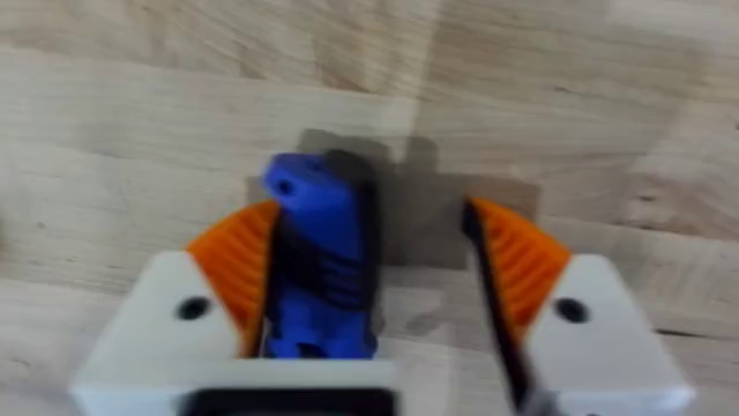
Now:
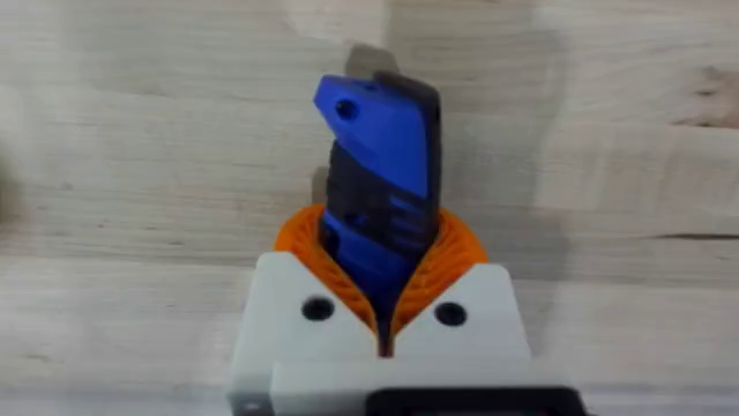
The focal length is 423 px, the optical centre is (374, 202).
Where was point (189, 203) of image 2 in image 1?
[147, 250]
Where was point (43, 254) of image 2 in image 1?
[19, 279]
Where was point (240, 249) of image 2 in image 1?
hidden
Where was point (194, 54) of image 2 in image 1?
[149, 125]
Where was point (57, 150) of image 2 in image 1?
[30, 194]
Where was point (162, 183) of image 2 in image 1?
[122, 230]
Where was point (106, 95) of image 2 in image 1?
[72, 152]
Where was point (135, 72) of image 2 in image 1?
[97, 135]
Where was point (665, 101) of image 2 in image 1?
[605, 201]
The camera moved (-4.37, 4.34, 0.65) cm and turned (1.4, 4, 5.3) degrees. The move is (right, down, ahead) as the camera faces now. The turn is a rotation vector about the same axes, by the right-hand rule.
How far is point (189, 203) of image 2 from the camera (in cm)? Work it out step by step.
Match in image 1: (147, 250)
Lens distortion: small
Corrected for the turn = (147, 250) rotated by (-1.4, -4, -5.3) degrees = (113, 286)
Disparity in y = 286 - 203 = 83 px
Pixels from centre = 286 - 202 = 84 px
Depth = (focal length * move down - pixels from centre * move ahead) / disparity = (423 * 4.34 - 84 * 0.65) / 83 = (1835.82 - 54.6) / 83 = 1781.22 / 83 = 21.5 cm
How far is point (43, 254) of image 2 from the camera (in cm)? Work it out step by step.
Match in image 1: (19, 279)
Lens distortion: small
Corrected for the turn = (19, 279) rotated by (-1.4, -4, -5.3) degrees = (-27, 331)
Disparity in y = 331 - 254 = 77 px
Pixels from centre = 331 - 202 = 129 px
Depth = (focal length * move down - pixels from centre * move ahead) / disparity = (423 * 4.34 - 129 * 0.65) / 77 = (1835.82 - 83.85) / 77 = 1751.97 / 77 = 22.8 cm
